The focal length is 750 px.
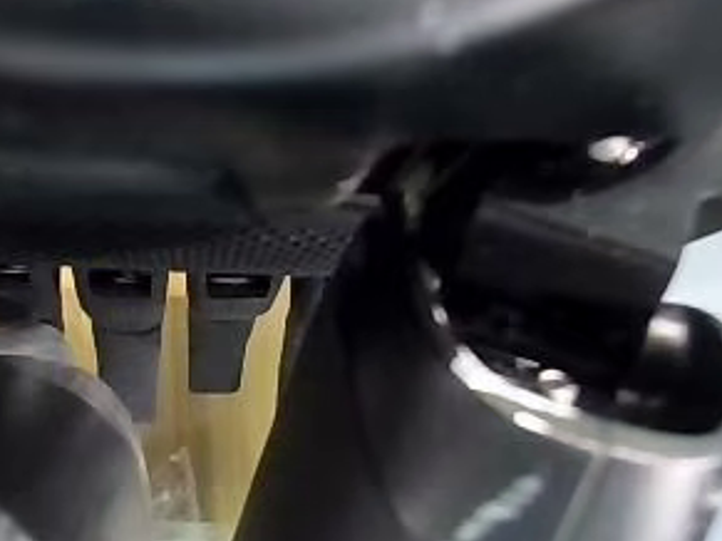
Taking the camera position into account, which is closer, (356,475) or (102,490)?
(356,475)

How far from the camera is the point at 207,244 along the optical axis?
0.291ft

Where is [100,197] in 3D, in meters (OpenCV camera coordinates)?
(-0.021, -0.006, 0.061)

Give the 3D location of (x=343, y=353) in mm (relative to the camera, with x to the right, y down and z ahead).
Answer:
(-1, 7, 61)

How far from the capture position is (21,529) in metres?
0.07

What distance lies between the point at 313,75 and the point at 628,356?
0.04m

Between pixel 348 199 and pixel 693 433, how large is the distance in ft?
0.10

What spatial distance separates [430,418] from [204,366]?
0.404 feet

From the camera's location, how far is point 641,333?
0.217ft

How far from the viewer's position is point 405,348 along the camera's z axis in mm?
56

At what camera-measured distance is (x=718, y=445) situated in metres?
0.06

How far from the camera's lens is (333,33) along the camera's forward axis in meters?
0.05

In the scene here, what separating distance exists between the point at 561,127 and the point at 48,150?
3.7 cm

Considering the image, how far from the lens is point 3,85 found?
0.05 m

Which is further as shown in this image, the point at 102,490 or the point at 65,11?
the point at 102,490

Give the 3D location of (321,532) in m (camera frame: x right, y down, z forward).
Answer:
(-0.003, 0.021, 0.058)

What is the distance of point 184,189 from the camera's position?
61 millimetres

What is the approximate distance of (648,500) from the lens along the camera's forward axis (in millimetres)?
53

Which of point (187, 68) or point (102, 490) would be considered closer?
point (187, 68)

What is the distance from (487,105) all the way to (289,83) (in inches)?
0.55
